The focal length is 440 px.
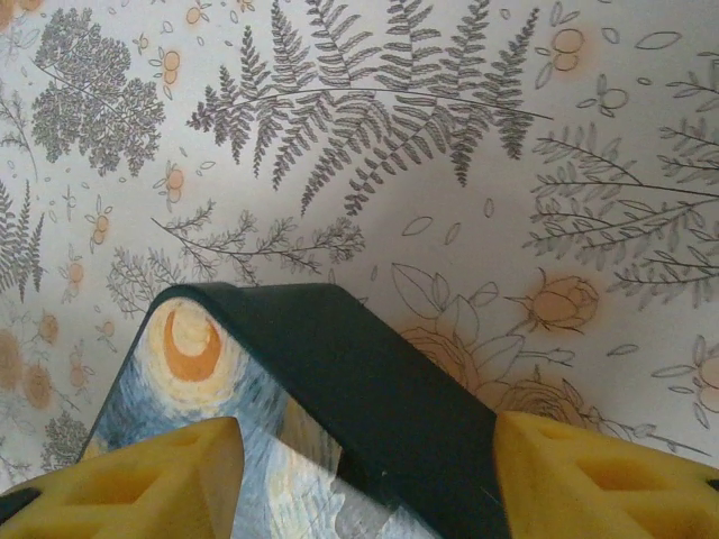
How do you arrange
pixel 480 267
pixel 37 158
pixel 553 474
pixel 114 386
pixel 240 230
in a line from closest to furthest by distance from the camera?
pixel 553 474, pixel 114 386, pixel 480 267, pixel 240 230, pixel 37 158

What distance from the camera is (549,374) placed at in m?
0.142

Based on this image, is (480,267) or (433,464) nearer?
(433,464)

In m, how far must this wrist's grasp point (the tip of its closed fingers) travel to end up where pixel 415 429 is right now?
0.022

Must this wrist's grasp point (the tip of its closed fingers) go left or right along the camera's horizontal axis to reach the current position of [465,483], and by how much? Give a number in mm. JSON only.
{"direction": "right", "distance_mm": 23}

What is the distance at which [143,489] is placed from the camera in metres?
0.072

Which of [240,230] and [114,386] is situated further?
[240,230]

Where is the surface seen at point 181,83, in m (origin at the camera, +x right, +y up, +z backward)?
(-0.090, 0.092, -0.216)

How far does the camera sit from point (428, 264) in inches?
6.31

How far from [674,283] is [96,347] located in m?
0.274

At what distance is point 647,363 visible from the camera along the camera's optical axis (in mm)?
130

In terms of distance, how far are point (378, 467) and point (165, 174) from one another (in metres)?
0.189

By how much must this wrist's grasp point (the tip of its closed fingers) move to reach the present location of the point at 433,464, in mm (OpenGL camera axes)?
(15, -9, -8)

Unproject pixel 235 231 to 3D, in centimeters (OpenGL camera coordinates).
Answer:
(-5.8, 1.7, -20.1)

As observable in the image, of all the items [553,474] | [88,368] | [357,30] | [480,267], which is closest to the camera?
[553,474]

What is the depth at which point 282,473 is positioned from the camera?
98 millimetres

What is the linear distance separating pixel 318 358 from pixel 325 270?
6.9 cm

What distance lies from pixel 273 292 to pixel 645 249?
0.372 feet

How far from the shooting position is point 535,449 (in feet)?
0.241

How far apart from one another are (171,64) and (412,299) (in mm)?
171

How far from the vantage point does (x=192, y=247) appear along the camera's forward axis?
8.39 inches

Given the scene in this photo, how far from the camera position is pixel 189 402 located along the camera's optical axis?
0.110 m

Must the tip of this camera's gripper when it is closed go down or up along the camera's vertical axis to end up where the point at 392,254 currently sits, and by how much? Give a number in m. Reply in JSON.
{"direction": "up", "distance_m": 0.041}

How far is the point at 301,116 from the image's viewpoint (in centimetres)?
18.4

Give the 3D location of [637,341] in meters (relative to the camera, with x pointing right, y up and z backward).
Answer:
(0.083, -0.022, -0.132)

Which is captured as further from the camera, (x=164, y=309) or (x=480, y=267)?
(x=480, y=267)

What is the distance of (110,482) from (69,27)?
0.949 ft
